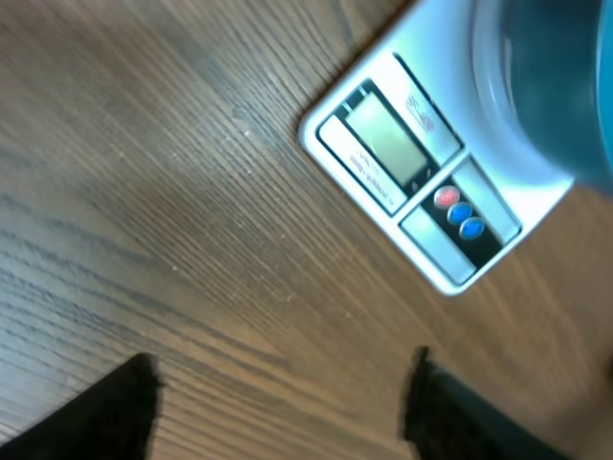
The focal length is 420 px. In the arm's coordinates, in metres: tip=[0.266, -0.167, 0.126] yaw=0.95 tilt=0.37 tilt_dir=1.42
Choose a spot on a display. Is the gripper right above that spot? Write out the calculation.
Display: at (370, 120)
Where the gripper would land: (202, 224)
Gap right in the picture ≈ 0.083 m
Gap up in the picture ≈ 0.054 m
Picture right, in the arm's axes = (cos(yaw), sin(yaw)) = (cos(0.95), sin(0.95)) = (0.582, 0.813)
Picture up, in the arm's axes = (-sin(yaw), cos(yaw)) = (-0.813, 0.582)
Move = gap right × picture right + gap up × picture up = 0.083 × (0.582, 0.813) + 0.054 × (-0.813, 0.582) = (0.004, 0.099) m
New position = tip + move = (0.266, -0.167) + (0.004, 0.099) = (0.270, -0.068) m
Length of the move = √(0.004² + 0.099²) = 0.099 m
Lined up (within 0.02 m)? 0.099 ≥ 0.02, so no
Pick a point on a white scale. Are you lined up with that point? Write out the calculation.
White scale: at (413, 136)
Where the gripper would land: (202, 224)
Gap right in the picture ≈ 0.109 m
Gap up in the picture ≈ 0.046 m
Picture right, in the arm's axes = (cos(yaw), sin(yaw)) = (cos(0.95), sin(0.95)) = (0.582, 0.813)
Picture up, in the arm's axes = (-sin(yaw), cos(yaw)) = (-0.813, 0.582)
Move = gap right × picture right + gap up × picture up = 0.109 × (0.582, 0.813) + 0.046 × (-0.813, 0.582) = (0.026, 0.115) m
New position = tip + move = (0.266, -0.167) + (0.026, 0.115) = (0.292, -0.052) m
Length of the move = √(0.026² + 0.115²) = 0.118 m
Lined up (within 0.02 m)? 0.118 ≥ 0.02, so no
